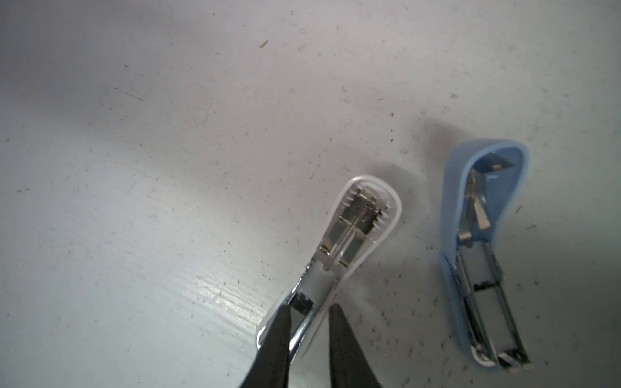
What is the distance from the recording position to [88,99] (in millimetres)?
168

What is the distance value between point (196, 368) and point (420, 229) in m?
0.154

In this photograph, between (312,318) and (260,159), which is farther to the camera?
(260,159)

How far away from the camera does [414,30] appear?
0.153 metres

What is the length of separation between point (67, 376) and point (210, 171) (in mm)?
146

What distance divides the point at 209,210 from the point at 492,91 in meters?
0.198

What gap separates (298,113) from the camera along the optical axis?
0.492ft

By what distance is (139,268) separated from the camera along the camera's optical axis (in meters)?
0.141

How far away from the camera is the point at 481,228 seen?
107 mm

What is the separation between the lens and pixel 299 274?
0.433 ft

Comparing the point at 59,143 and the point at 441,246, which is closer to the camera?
the point at 441,246

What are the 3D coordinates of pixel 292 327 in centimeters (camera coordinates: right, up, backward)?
(-0.9, -6.7, -11.4)

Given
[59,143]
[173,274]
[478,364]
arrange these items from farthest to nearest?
[59,143]
[173,274]
[478,364]

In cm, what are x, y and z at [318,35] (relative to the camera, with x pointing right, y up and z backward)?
(0.7, 10.6, -15.9)

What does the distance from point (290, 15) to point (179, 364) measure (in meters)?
0.233

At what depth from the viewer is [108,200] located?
0.498 feet

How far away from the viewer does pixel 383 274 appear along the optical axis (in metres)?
0.128
